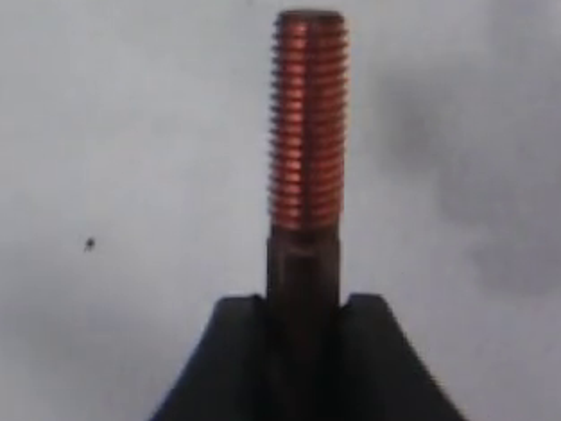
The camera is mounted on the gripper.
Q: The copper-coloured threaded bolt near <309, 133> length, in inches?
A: 1.0 in.
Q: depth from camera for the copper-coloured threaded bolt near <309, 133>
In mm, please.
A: 102 mm.
